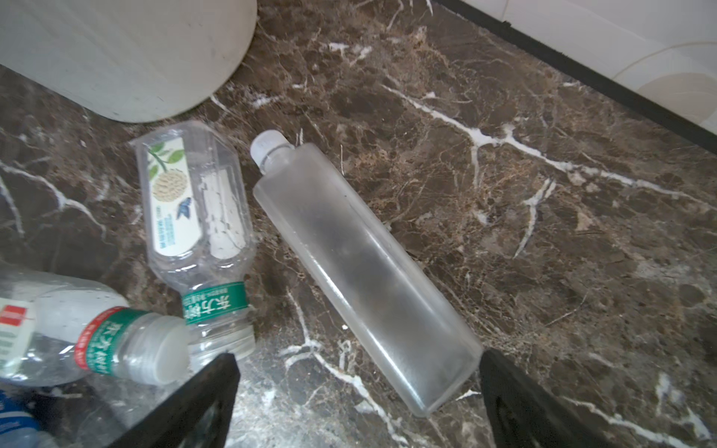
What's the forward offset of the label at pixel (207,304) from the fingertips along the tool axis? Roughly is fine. 64 millimeters
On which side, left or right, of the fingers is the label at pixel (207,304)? left
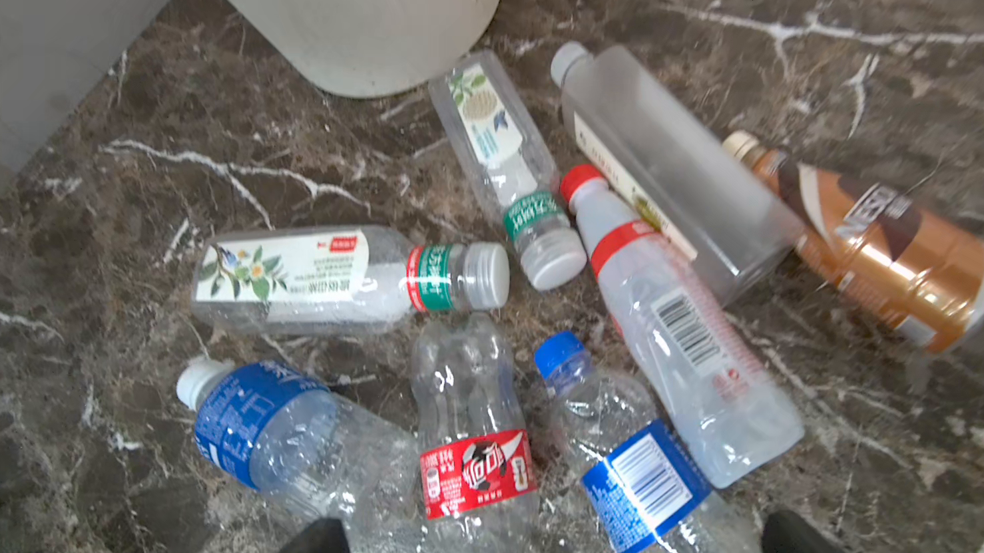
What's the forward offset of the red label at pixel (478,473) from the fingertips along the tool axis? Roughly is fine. 101 millimeters
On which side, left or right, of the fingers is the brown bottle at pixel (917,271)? right
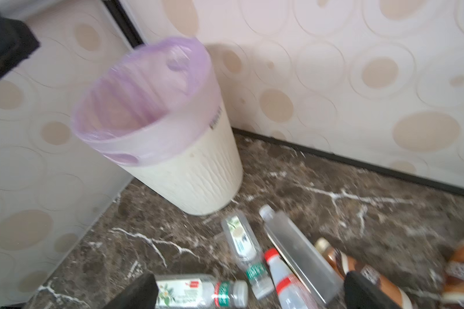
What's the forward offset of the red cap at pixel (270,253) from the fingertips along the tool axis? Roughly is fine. 228 millimeters
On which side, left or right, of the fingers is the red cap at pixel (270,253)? right
